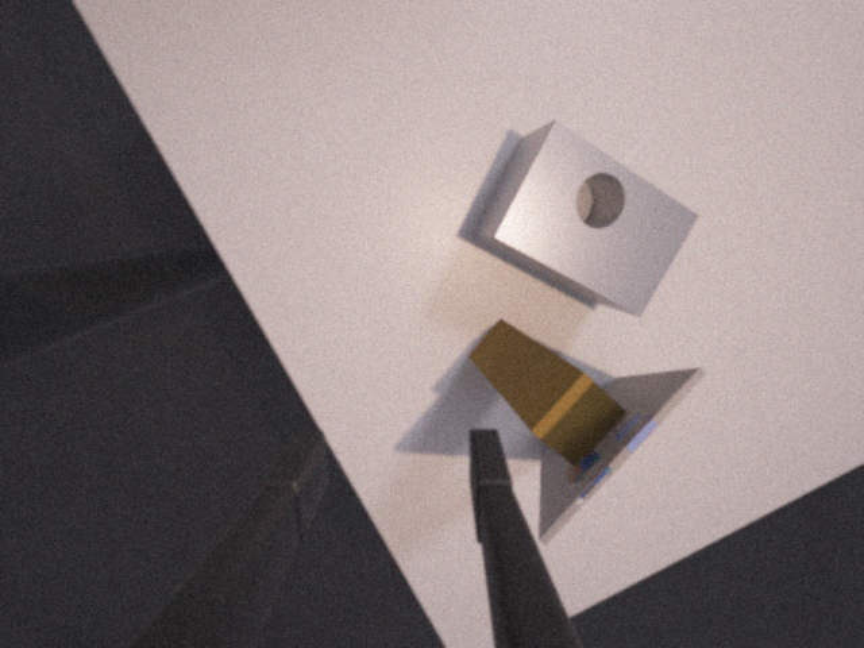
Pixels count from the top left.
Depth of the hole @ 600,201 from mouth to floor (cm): 3.8 cm
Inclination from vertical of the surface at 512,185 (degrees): 0°
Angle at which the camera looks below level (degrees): 74°
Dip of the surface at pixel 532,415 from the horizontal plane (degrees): 90°
